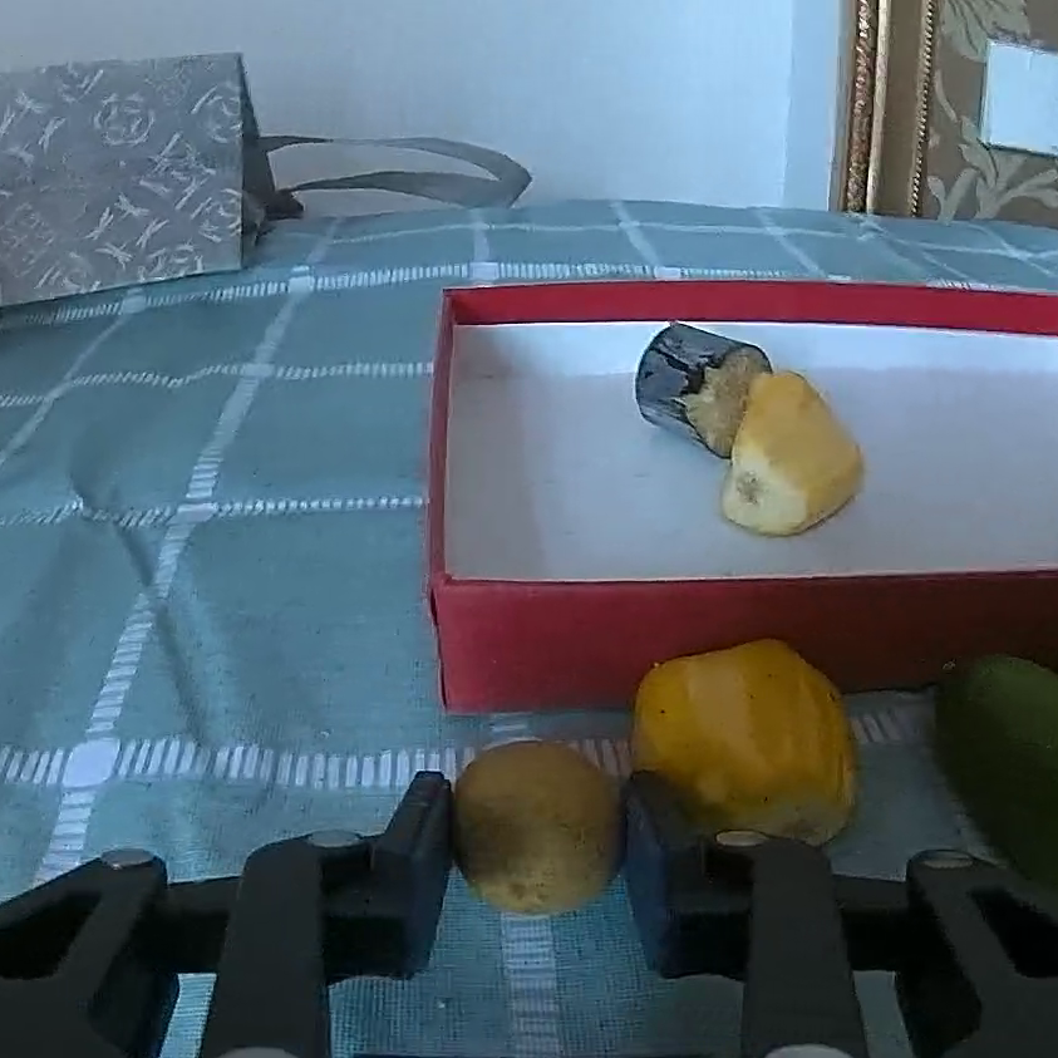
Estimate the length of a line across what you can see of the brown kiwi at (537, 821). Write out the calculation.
True size ≈ 2.8 cm
Edge pixels: (537, 739), (537, 916)
Size in pixels = 916 - 739 = 177 px
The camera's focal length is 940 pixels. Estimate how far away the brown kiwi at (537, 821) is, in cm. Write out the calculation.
Depth = focal length · true size / size in pixels = 940 · 2.8 / 177 = 14.9 cm
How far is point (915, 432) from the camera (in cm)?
30.4
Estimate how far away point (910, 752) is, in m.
0.185
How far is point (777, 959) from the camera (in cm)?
7.5
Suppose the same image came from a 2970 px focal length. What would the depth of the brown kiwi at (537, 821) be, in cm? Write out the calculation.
Depth = focal length · true size / size in pixels = 2970 · 2.8 / 177 = 47.0 cm
